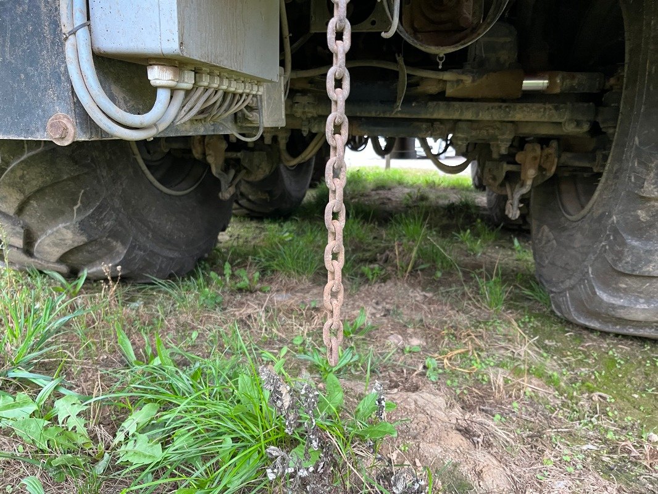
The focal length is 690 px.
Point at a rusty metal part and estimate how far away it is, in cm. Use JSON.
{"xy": [475, 112], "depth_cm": 218.5}
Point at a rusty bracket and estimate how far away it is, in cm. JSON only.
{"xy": [537, 160], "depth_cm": 235.9}
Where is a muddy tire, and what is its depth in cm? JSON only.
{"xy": [277, 186], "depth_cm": 338.2}
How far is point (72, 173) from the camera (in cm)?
198.9
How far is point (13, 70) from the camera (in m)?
1.495
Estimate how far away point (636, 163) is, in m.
1.941
